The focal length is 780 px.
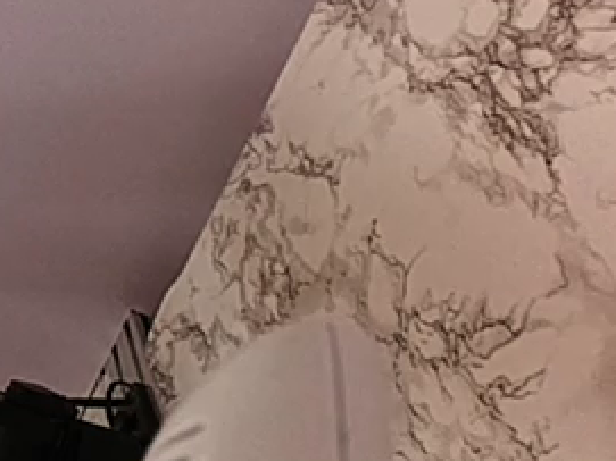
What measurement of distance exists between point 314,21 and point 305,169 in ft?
0.502

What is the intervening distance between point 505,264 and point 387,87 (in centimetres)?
18.5

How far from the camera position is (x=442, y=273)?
37.5 centimetres

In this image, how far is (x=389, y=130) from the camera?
1.532ft

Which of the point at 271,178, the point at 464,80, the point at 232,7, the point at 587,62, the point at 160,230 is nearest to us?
the point at 587,62

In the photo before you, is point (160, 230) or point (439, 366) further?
point (160, 230)

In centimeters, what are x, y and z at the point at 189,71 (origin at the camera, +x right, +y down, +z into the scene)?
(-10.5, -14.4, 69.1)

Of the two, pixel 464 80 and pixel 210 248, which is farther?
pixel 210 248

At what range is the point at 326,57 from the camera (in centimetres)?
58.6

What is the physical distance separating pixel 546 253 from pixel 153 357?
434mm

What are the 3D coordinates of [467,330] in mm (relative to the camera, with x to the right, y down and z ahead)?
(72, 44, 345)

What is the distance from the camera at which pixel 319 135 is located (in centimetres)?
54.6

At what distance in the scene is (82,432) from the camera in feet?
1.774

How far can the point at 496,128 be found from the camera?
0.379 m

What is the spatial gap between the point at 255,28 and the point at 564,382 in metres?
0.498

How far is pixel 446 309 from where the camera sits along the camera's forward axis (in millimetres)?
361

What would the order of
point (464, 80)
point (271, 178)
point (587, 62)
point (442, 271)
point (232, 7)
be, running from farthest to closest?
point (232, 7) → point (271, 178) → point (464, 80) → point (442, 271) → point (587, 62)

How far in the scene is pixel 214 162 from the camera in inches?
28.65

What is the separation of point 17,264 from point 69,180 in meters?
0.099

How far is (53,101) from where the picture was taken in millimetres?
659

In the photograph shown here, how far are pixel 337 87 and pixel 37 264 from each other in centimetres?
35.1

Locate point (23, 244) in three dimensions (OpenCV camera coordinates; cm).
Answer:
(-26.6, 1.3, 70.2)

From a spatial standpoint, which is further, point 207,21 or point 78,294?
point 78,294
